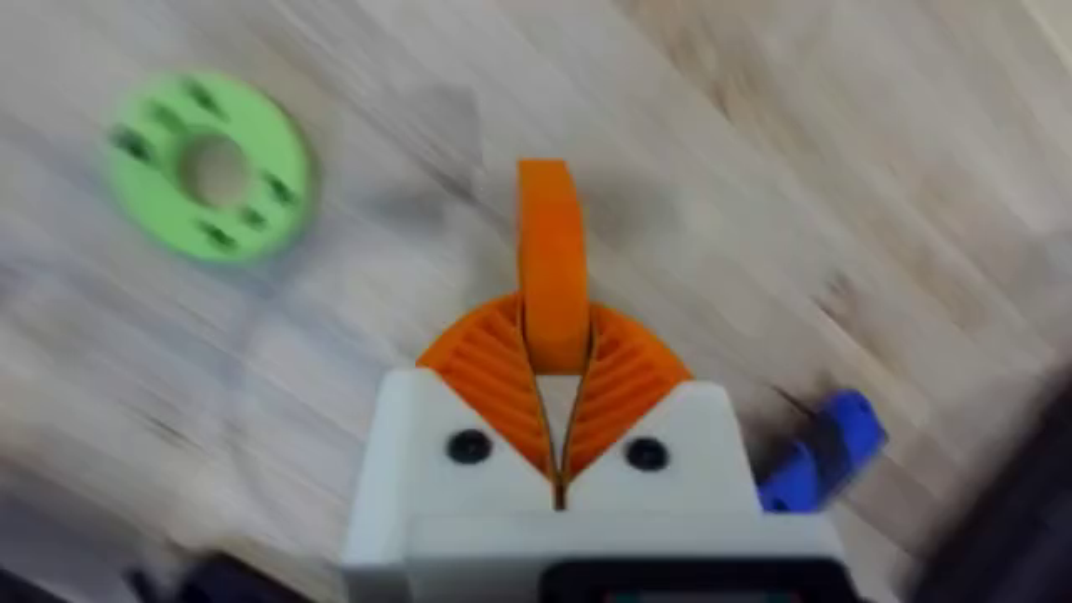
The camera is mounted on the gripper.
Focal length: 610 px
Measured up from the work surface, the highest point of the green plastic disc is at 0.02 m.
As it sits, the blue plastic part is 0.04 m tall.
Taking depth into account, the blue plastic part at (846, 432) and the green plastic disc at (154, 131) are 0.42 m apart.
